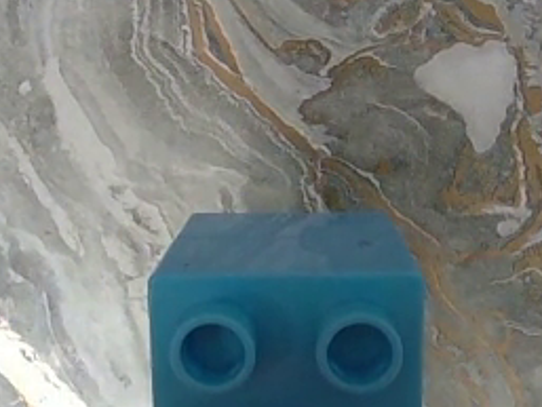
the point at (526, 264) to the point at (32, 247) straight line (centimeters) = 10.3
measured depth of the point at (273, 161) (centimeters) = 16.8
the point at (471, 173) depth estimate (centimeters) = 16.7
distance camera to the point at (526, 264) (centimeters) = 17.0
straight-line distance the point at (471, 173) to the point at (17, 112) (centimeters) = 9.3
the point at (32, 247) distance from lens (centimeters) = 17.2
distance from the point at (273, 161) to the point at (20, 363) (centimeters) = 7.0
